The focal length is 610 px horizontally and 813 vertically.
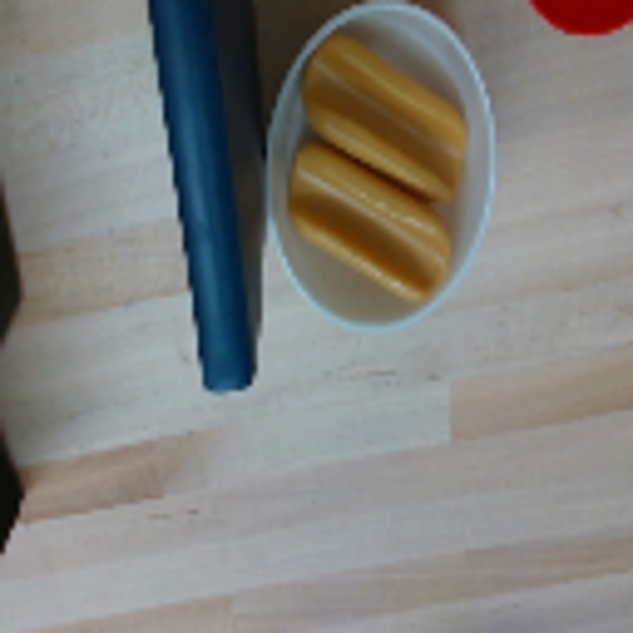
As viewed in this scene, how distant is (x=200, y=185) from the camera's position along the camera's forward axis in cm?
18.3

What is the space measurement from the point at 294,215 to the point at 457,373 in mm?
138

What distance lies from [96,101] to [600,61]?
0.26m

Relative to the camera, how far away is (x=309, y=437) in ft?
1.31

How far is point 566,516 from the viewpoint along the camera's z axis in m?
0.42

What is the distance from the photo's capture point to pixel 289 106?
0.974ft

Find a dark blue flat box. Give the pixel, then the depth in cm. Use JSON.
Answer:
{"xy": [210, 185], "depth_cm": 18.4}

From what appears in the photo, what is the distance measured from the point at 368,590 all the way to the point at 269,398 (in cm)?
13.8

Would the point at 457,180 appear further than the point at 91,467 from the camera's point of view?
No

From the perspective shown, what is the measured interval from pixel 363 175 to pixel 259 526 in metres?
0.21

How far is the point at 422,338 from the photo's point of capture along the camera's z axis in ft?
1.22

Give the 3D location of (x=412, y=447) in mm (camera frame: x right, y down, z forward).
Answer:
(63, 65, 400)

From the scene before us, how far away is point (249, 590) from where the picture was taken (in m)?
0.44

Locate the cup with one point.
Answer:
(590, 12)

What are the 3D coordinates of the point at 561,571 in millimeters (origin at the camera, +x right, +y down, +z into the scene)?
(172, 136, 436)

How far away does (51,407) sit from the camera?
390mm

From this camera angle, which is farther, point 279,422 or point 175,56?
point 279,422

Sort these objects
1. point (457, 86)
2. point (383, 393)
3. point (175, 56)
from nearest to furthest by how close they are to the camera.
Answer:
1. point (175, 56)
2. point (457, 86)
3. point (383, 393)

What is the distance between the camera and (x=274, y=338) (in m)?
0.37
